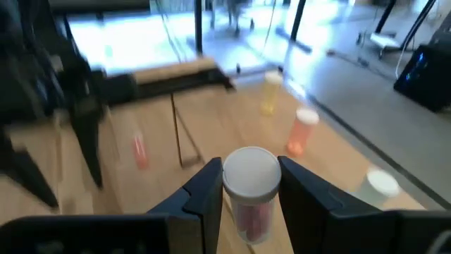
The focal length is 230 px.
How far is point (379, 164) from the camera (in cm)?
163.9
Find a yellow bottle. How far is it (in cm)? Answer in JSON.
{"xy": [273, 83], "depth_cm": 31.7}
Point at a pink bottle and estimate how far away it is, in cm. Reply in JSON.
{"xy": [307, 117], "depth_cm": 25.8}
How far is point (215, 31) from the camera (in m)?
3.194
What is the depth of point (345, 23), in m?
3.909
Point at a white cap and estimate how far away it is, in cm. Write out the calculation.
Position in the image: (251, 173)
Edges: (251, 147), (251, 204)
Span in pixels = 204 - 147 = 57 px
True span ≈ 2.6 cm
Depth = focal length × true span / span in pixels = 230 × 2.6 / 57 = 10.5 cm
